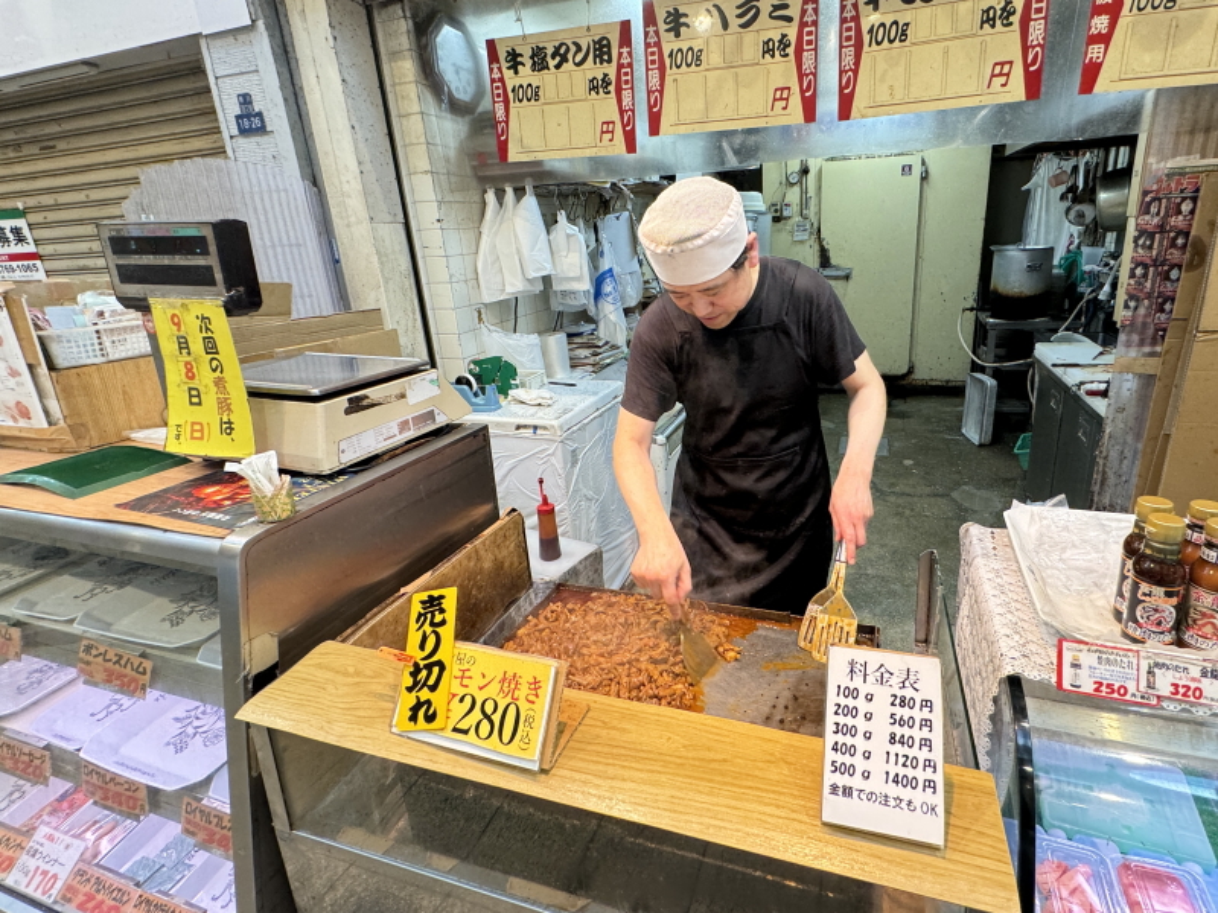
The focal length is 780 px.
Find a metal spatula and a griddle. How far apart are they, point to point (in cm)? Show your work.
Metal spatula: pixel (830, 613), depth ≈ 129.7 cm
Griddle: pixel (730, 683), depth ≈ 131.2 cm
Offset in the image plane ≈ 20.3 cm
Depth offset = 131.2 - 129.7 = 1.5 cm
Total distance = √(offset in the image plane² + depth offset²) = √(20.3² + 1.5²) = 20.4 cm
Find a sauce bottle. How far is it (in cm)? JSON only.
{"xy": [1156, 583], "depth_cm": 111.9}
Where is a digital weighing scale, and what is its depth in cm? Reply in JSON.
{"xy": [343, 407], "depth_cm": 128.9}
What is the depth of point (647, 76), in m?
2.604
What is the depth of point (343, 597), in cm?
128.7
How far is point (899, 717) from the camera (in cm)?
83.1
